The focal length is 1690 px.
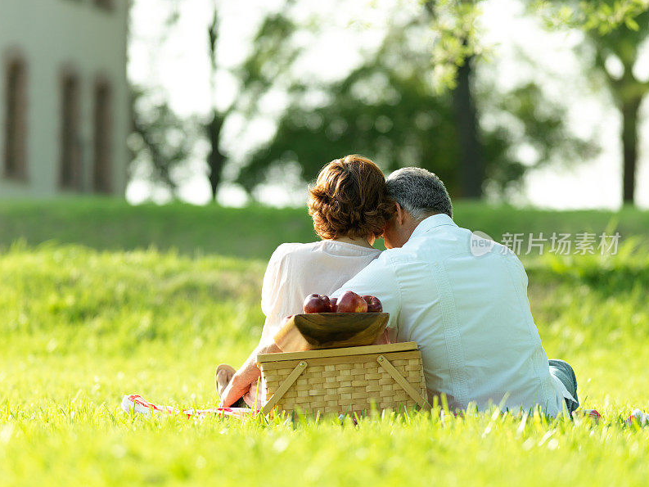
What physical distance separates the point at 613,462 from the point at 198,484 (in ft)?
5.97

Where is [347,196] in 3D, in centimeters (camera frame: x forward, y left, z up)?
(862, -12, 24)

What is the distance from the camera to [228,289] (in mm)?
23656

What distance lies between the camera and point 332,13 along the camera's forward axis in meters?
50.3

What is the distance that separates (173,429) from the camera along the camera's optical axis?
7484 mm

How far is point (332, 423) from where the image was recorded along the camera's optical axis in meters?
7.72

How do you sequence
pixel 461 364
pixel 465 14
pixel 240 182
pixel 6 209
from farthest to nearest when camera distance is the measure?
pixel 240 182 > pixel 6 209 > pixel 465 14 > pixel 461 364

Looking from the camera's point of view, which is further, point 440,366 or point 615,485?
point 440,366

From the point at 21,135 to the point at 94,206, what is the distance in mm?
11252

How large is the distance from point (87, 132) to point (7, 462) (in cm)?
4335

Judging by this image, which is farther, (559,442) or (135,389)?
(135,389)

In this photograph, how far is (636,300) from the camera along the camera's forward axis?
76.2 feet

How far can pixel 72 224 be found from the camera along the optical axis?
3272 cm

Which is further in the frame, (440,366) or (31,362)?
(31,362)

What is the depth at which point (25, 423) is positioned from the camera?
26.8 ft

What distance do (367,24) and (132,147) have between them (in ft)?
169

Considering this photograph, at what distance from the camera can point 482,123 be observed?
66.1 m

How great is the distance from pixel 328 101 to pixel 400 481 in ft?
200

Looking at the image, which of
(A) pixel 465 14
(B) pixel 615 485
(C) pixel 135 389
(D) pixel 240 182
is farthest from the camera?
(D) pixel 240 182

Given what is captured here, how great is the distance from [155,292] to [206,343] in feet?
7.57

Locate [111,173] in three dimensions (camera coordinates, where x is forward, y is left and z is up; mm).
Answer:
(50717, 6385, 2087)

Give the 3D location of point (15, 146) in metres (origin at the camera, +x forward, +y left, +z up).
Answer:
(44.65, 8.17, 2.55)

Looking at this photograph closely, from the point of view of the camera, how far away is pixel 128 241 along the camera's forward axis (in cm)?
3209
